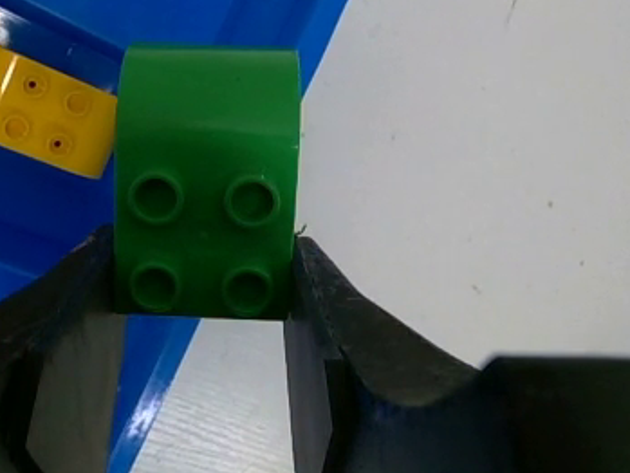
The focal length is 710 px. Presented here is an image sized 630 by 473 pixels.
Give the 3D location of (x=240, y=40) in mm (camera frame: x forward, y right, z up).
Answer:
(277, -29, 78)

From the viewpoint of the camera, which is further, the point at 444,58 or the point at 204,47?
the point at 444,58

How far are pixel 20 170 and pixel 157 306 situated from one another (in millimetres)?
176

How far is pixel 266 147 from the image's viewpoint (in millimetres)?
121

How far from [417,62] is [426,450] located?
12.63 inches

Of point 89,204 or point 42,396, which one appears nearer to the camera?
point 42,396

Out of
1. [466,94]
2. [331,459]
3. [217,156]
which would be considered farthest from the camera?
[466,94]

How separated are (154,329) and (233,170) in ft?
0.439

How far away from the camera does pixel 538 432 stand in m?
0.035

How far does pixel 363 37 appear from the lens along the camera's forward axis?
0.335 metres

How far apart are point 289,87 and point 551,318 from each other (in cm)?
35.7

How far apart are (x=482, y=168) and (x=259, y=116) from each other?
0.286m

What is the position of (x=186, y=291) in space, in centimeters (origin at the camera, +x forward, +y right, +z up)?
(12.9, -2.3, -1.0)

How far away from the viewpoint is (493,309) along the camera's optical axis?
0.419m

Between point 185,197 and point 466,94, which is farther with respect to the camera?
point 466,94

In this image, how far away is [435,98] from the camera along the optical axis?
0.363 metres

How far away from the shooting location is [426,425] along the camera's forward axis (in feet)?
0.149

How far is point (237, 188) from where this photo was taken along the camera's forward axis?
12.3 cm

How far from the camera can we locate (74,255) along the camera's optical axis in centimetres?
12.2

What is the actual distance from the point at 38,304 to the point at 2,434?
1.25 inches

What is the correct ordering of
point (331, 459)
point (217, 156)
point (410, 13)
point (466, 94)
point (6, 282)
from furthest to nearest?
1. point (466, 94)
2. point (410, 13)
3. point (6, 282)
4. point (217, 156)
5. point (331, 459)

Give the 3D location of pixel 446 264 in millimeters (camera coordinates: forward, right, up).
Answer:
(394, 70, -14)

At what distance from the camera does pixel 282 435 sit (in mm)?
373
